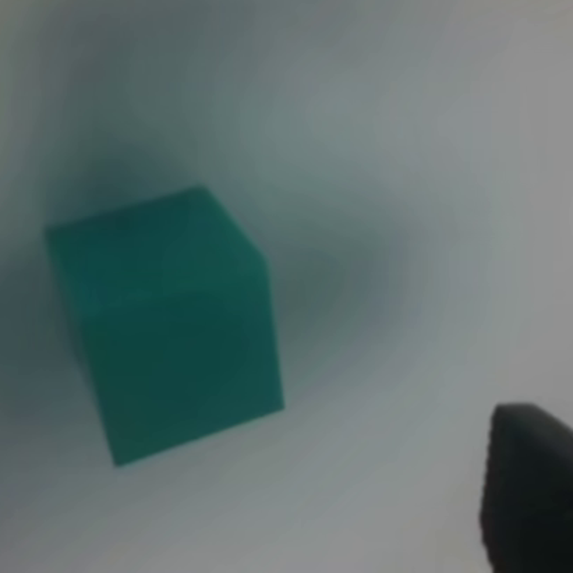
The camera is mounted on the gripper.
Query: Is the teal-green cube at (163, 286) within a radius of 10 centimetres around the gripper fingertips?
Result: yes
